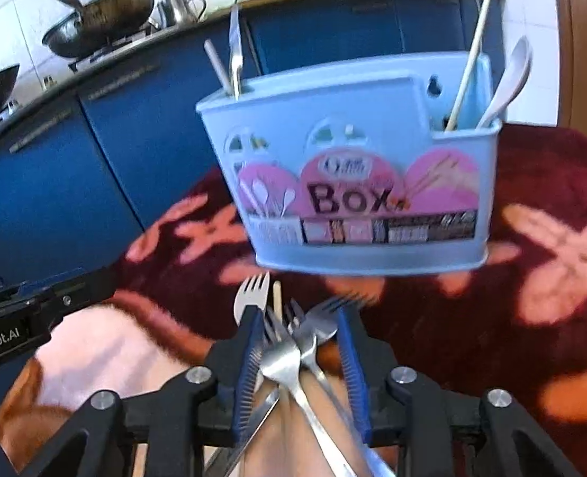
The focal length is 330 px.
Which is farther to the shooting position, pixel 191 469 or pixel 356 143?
pixel 356 143

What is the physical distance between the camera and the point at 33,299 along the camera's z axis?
106 mm

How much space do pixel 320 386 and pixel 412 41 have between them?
101.1 cm

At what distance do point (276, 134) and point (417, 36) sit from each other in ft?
3.07

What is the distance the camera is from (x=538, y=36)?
0.90 meters

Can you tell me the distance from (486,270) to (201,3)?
1.07 metres

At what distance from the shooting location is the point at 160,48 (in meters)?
0.52

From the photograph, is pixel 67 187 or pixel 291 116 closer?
pixel 291 116

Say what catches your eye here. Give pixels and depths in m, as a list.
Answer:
- chopstick [470,61]: 0.167 m
- knife [235,45]: 0.235 m
- white spoon [509,81]: 0.148 m
- light blue utensil box [349,181]: 0.190 m

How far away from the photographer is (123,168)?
59.1cm

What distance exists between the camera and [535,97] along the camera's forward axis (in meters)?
1.10

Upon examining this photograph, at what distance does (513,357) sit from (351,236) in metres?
0.13

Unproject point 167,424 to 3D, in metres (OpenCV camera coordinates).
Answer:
(-0.028, 0.042, 0.060)

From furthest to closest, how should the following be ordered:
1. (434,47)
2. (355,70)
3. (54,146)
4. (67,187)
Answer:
(434,47) > (67,187) > (54,146) > (355,70)

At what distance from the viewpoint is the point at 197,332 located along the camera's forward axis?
0.22 meters

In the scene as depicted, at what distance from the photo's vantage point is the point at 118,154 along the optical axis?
0.57 m

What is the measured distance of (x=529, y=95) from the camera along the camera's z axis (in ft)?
3.68

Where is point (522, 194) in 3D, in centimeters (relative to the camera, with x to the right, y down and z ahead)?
(22.0, -4.1, 25.4)
